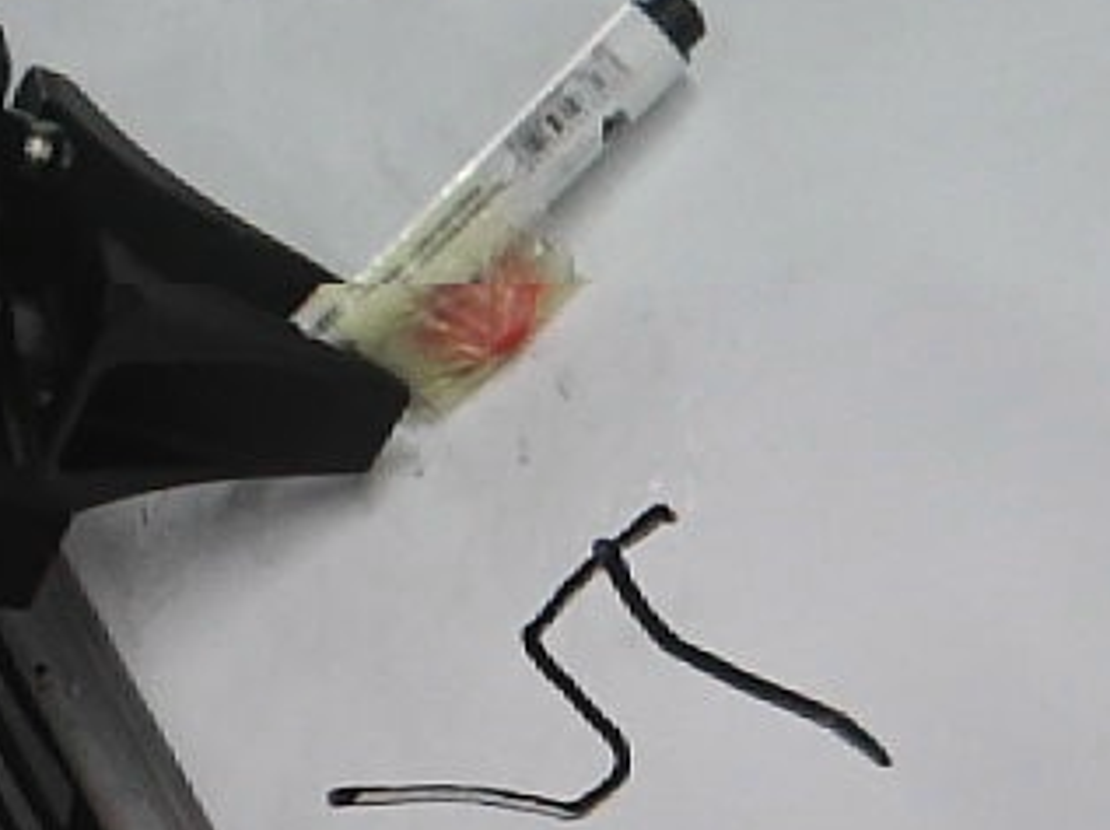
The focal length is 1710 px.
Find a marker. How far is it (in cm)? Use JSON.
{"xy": [632, 61], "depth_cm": 33.0}
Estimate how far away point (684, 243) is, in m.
0.32
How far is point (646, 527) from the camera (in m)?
0.31
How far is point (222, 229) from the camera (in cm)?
30.4
